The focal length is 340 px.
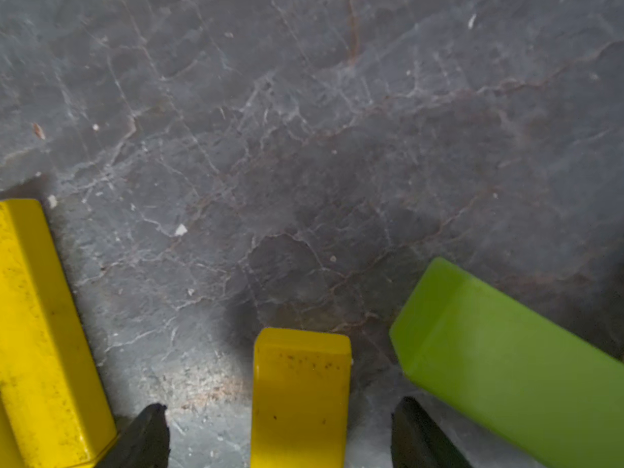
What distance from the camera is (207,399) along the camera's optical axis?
123 millimetres

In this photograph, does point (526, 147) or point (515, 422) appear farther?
point (526, 147)

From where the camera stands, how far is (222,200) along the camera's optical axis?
117 mm

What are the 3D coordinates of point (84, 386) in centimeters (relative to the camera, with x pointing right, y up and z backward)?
(-8.4, -5.2, -11.7)

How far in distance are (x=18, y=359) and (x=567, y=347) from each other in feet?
0.54

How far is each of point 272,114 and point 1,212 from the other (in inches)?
3.86

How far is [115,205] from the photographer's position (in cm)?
11.9

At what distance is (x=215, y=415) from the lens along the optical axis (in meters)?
0.12

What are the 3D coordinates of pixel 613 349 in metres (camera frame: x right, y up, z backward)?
(0.089, -0.032, -0.112)

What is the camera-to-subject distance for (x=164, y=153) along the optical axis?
0.12 meters

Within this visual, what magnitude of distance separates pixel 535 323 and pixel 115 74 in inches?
5.68

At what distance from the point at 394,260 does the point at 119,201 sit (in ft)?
0.33

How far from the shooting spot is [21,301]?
109 millimetres

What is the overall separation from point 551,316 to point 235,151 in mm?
111

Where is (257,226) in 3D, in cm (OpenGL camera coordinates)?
(-1.9, 0.2, -11.7)

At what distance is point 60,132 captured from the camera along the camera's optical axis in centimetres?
11.8

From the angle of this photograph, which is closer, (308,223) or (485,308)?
(485,308)

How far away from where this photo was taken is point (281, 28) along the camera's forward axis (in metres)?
0.11

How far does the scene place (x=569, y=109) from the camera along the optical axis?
0.356 ft

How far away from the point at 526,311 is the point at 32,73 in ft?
0.57

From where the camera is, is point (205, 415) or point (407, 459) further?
point (205, 415)
